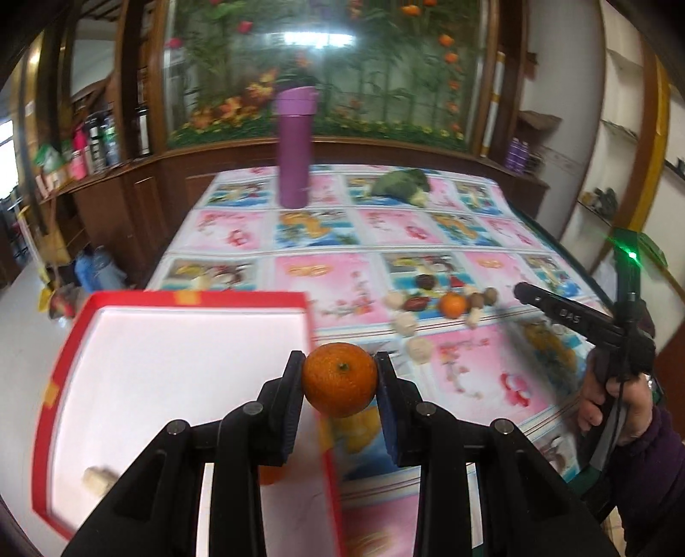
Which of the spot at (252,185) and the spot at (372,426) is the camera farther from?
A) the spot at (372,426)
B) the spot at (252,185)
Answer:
B
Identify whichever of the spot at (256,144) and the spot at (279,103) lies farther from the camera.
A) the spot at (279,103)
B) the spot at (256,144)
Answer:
B
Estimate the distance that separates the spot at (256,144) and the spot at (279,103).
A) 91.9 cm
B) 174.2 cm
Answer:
A
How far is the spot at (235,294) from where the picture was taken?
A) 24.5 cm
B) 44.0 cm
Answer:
A
